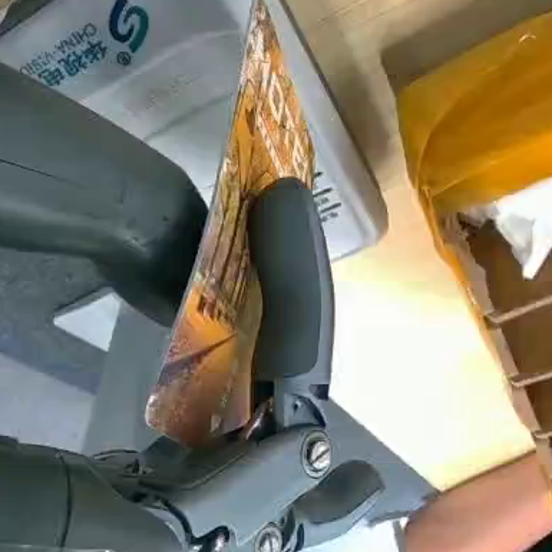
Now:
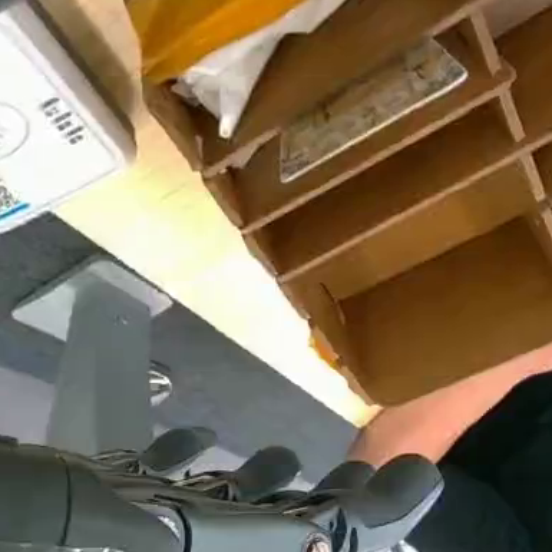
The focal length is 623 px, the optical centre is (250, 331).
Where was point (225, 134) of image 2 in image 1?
[529, 273]
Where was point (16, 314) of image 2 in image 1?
[58, 321]
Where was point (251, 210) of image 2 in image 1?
[527, 356]
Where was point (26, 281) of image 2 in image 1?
[73, 289]
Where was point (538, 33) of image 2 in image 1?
out of view
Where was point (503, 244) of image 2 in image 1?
out of view
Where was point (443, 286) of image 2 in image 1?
out of view
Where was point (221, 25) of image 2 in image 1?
out of view
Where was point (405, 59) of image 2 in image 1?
out of view
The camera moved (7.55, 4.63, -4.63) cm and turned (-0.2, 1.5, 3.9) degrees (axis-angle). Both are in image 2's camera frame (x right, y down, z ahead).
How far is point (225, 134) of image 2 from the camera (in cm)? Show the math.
Same point in image 1: (529, 273)
Lens distortion: small
Without the rotation = (529, 273) rotated by (0.2, -1.5, -3.9) degrees = (505, 253)
Parallax in x = 505 - 225 = 280 px
Pixels from centre = 505 - 250 = 255 px
Depth = (focal length × move right - pixels from centre × move ahead) / parallax = (623 × 7.55 - 255 × (-4.63)) / 280 = (4703.65 - (-1180.65)) / 280 = 5884.3 / 280 = 21.0 cm
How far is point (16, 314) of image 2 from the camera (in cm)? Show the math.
Same point in image 1: (58, 321)
Lens distortion: small
Without the rotation = (58, 321) rotated by (0.2, -1.5, -3.9) degrees = (40, 332)
Parallax in x = 40 - 16 = 24 px
Pixels from centre = 40 - 250 = -210 px
Depth = (focal length × move right - pixels from centre × move ahead) / parallax = (623 × 7.55 - (-210) × (-4.63)) / 24 = (4703.65 - 972.3) / 24 = 3731.35 / 24 = 155.5 cm
